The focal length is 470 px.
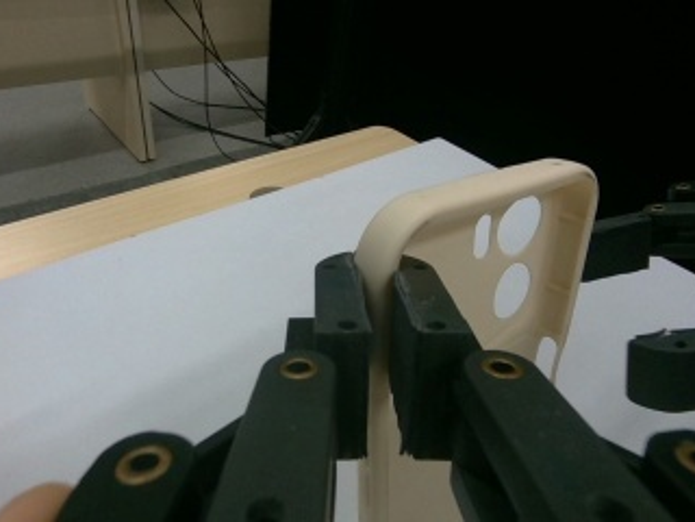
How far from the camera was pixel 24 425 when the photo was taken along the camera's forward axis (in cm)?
24.8

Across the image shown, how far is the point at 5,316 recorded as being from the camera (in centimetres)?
30.1

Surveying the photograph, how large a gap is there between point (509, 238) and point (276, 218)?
22.0 centimetres

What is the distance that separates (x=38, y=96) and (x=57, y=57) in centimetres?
85.8

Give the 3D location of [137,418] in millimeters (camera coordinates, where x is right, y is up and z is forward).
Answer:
(-119, -89, 262)

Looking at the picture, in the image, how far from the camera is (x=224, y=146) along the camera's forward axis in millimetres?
1869

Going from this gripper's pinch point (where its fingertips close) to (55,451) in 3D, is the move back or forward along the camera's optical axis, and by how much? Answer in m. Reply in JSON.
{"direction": "forward", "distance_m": 0.126}

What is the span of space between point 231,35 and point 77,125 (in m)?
0.783

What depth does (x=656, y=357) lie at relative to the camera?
13.3 centimetres

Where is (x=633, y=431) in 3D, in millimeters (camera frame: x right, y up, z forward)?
(183, -109, 306)

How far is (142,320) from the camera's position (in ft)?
1.040

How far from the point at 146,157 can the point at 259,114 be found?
59.4 cm

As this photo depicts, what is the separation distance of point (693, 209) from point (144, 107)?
1731 millimetres

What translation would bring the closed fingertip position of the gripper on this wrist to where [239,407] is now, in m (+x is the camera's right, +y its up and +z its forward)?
(-0.070, -0.079, 0.164)

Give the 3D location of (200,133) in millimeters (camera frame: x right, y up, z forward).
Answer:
(-614, 532, 1952)

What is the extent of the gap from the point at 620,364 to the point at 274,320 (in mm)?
254

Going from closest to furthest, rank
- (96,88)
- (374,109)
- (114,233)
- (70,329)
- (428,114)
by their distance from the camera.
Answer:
(70,329) → (114,233) → (428,114) → (374,109) → (96,88)

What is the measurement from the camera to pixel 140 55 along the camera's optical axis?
1.488m

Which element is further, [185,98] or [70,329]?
[185,98]

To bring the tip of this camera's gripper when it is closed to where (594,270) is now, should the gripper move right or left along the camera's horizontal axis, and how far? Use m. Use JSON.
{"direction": "right", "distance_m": 0.098}

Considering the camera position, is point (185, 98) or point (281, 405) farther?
point (185, 98)

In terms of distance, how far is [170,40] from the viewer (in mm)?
1523

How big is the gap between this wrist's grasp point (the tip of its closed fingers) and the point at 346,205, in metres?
0.352

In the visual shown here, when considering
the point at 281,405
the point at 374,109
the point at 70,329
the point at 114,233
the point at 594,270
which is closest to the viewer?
the point at 281,405

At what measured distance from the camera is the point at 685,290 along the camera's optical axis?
1.392 feet

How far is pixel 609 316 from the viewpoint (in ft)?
1.270

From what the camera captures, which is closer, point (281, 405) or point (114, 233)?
point (281, 405)
